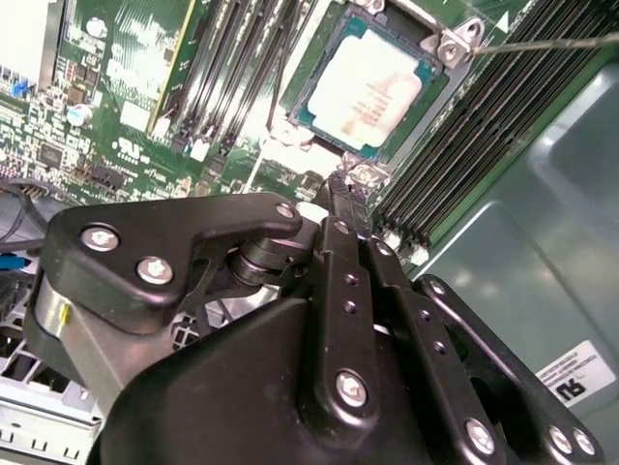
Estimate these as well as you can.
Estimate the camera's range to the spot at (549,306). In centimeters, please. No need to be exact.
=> It's about 15 centimeters away.
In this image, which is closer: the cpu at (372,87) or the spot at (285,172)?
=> Pretty sure it's the cpu at (372,87).
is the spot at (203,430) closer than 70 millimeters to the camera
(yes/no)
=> yes
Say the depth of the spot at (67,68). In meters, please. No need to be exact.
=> About 0.18 meters from the camera.
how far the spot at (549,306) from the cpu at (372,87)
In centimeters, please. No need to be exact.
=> That's roughly 12 centimeters.
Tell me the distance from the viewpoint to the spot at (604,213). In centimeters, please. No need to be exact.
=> The spot at (604,213) sits about 15 centimeters away.
